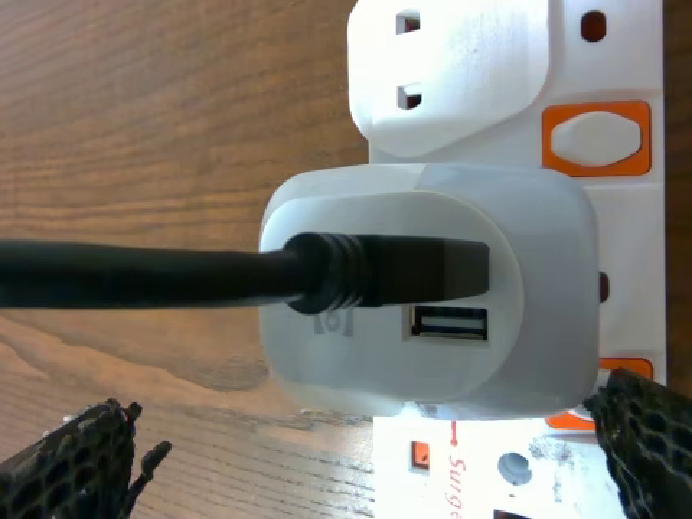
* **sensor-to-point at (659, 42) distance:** 95 mm
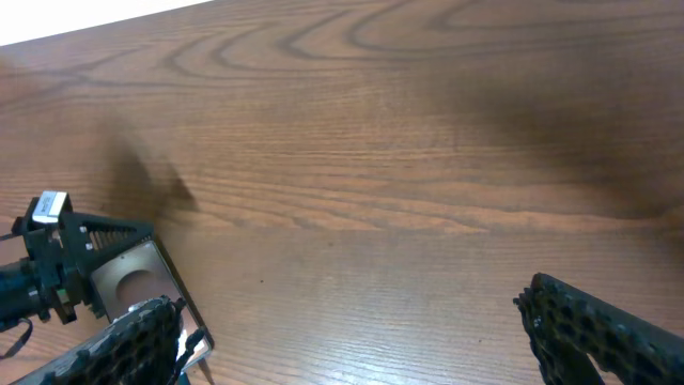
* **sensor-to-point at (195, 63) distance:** 512 mm
